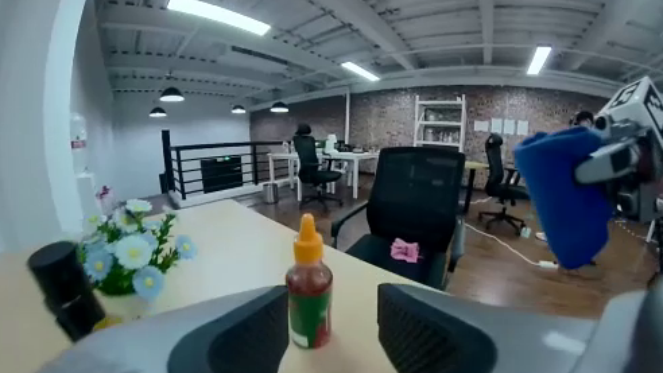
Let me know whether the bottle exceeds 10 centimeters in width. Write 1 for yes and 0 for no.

0

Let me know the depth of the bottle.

20.4 centimeters

